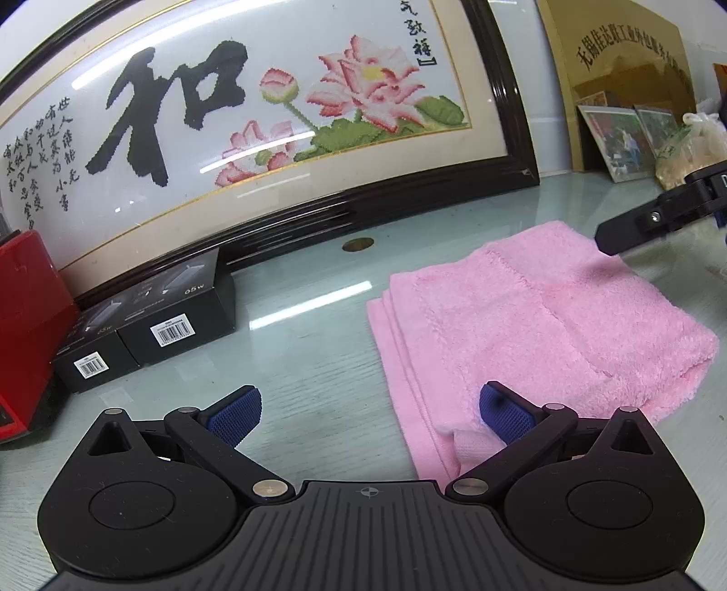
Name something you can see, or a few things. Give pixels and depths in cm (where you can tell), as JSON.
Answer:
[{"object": "pink towel", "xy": [536, 328], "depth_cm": 16.3}, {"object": "red box", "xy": [27, 328]}]

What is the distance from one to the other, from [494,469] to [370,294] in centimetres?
22.3

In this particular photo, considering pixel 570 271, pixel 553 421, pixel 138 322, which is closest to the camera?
pixel 553 421

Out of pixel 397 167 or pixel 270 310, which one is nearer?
pixel 270 310

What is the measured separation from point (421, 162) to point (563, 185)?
22.7 centimetres

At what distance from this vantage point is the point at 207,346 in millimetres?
264

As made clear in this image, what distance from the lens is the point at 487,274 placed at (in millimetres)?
203

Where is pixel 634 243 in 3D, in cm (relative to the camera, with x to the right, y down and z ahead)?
(13.6, -3.3, 13.4)

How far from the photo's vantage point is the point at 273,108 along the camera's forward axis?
332 millimetres

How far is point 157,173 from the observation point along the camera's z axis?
0.323 metres

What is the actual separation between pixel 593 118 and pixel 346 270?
48.3 centimetres

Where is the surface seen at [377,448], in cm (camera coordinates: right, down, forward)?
(0.3, 7.1, 16.1)

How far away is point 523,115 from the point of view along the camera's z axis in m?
0.379

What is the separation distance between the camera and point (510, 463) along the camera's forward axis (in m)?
0.067

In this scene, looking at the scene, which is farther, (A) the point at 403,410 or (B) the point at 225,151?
(B) the point at 225,151

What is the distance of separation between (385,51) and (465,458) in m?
0.429

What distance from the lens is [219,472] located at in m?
0.063

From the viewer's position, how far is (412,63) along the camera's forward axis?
1.121ft
